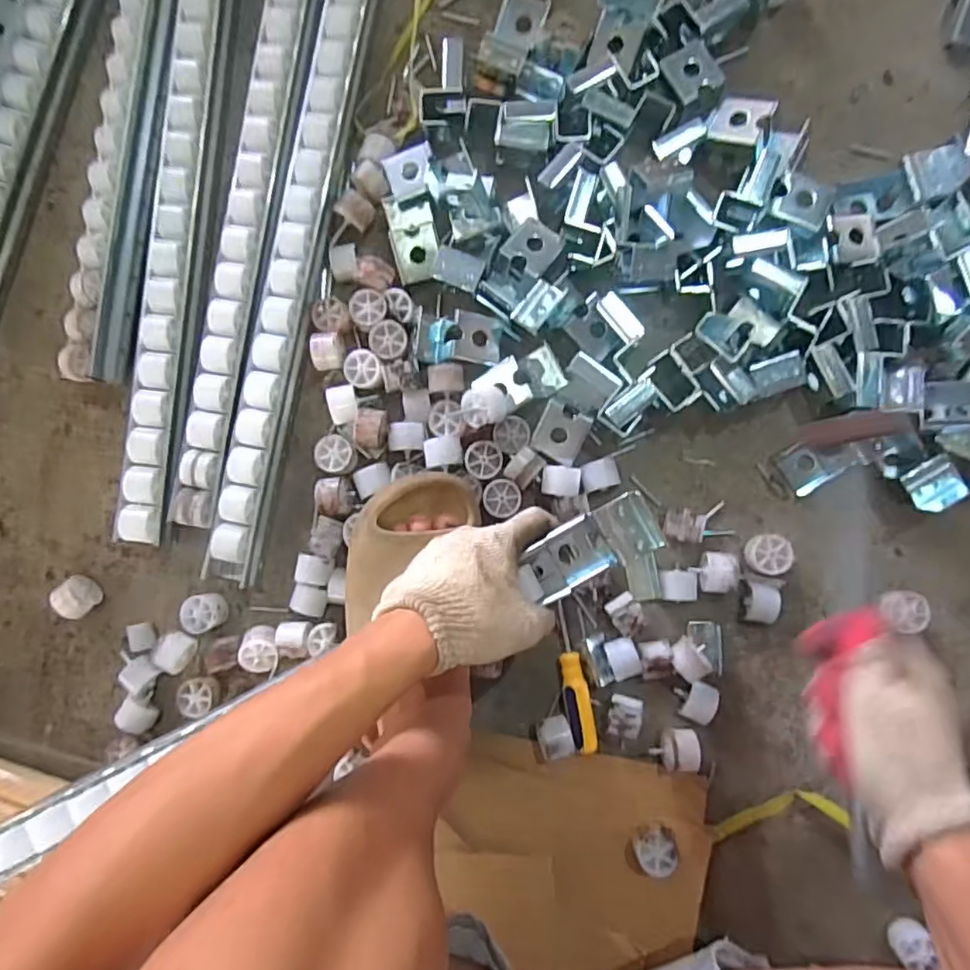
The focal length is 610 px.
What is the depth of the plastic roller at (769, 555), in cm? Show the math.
Opposite edges: (742, 555), (795, 555)
Real size ≈ 4.8 cm
Apparent size = 795 - 742 = 53 px
Depth = focal length * real size / apparent size = 610 * 4.8 / 53 = 55.2 cm
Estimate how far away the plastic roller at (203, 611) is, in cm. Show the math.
Opposite edges: (178, 614), (229, 614)
Real size ≈ 4.8 cm
Apparent size = 229 - 178 = 51 px
Depth = focal length * real size / apparent size = 610 * 4.8 / 51 = 57.4 cm
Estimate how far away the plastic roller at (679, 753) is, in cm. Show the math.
Opposite edges: (649, 751), (702, 751)
Real size ≈ 4.7 cm
Apparent size = 702 - 649 = 53 px
Depth = focal length * real size / apparent size = 610 * 4.7 / 53 = 54.1 cm
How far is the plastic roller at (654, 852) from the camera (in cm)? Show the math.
Opposite edges: (656, 825), (656, 878)
Real size ≈ 4.6 cm
Apparent size = 878 - 825 = 53 px
Depth = focal length * real size / apparent size = 610 * 4.6 / 53 = 52.9 cm
